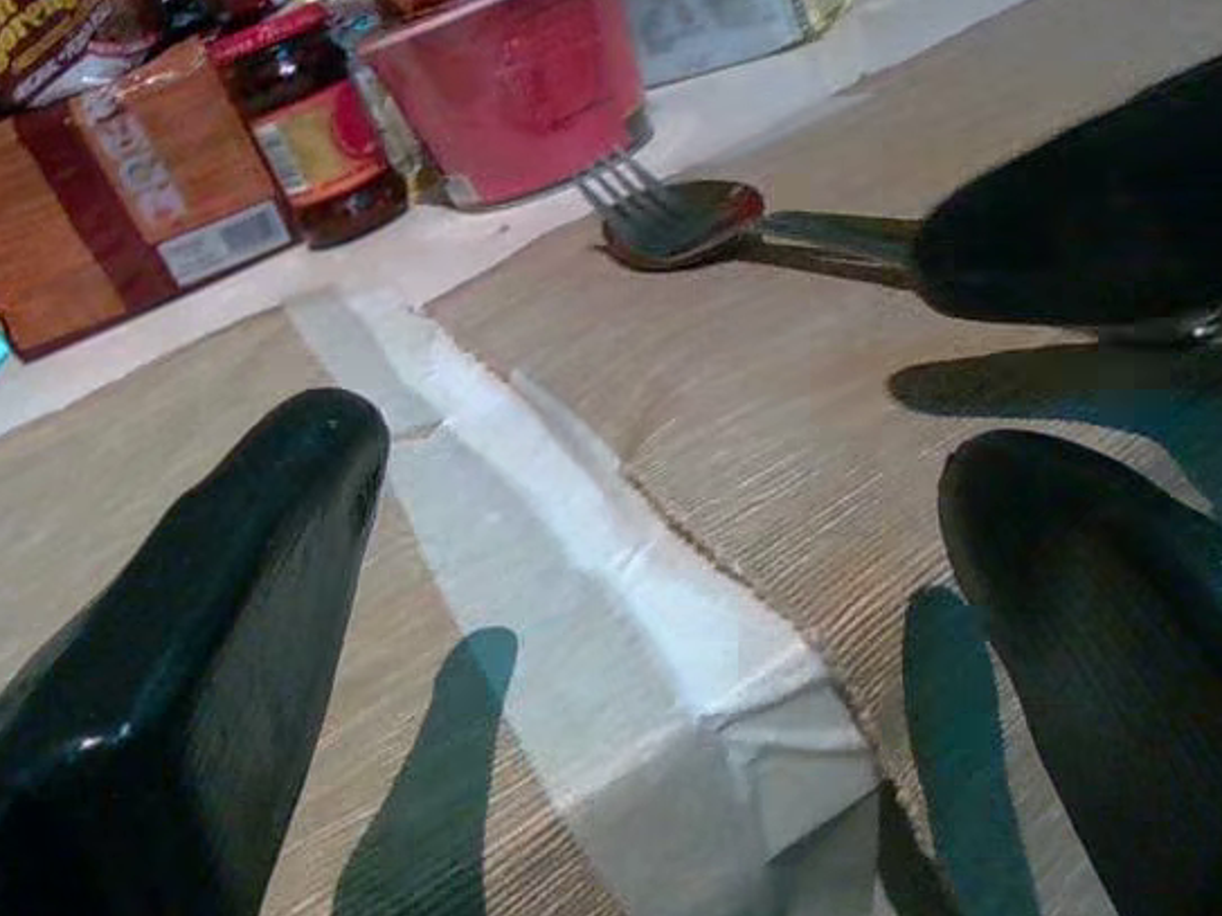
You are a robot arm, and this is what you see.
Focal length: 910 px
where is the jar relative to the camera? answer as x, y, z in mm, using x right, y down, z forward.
(-145, -147, 426)
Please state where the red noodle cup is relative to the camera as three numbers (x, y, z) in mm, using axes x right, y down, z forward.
(-33, -126, 375)
